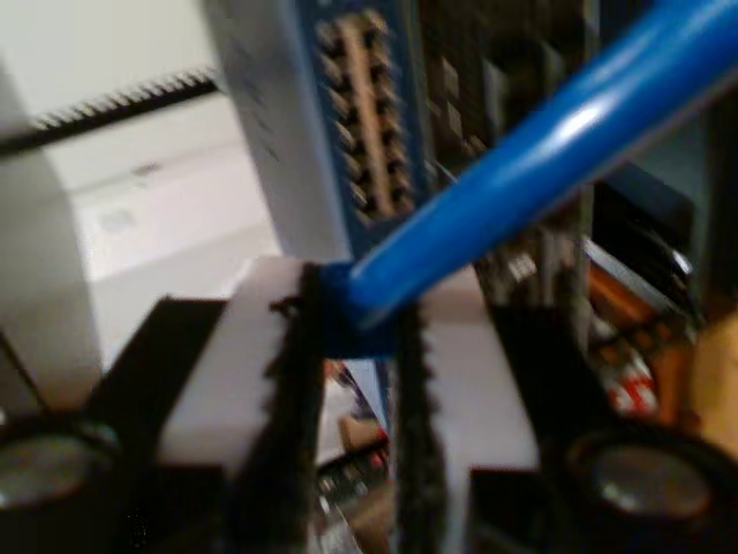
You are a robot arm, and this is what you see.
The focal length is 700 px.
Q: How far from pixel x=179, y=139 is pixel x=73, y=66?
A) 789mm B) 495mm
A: B) 495mm
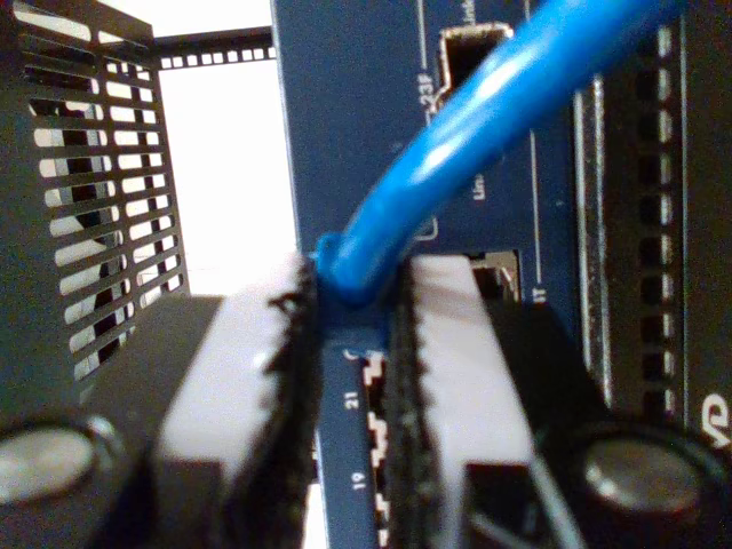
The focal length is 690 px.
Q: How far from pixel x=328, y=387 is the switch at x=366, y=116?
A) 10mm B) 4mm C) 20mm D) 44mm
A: D) 44mm
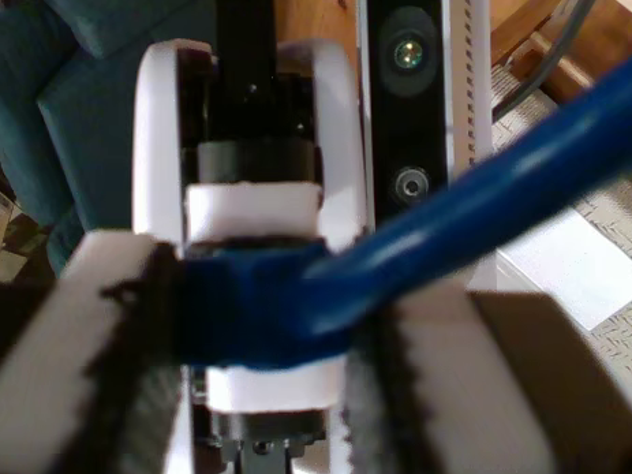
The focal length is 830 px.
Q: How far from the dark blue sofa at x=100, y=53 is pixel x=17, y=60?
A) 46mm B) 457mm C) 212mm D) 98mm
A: C) 212mm
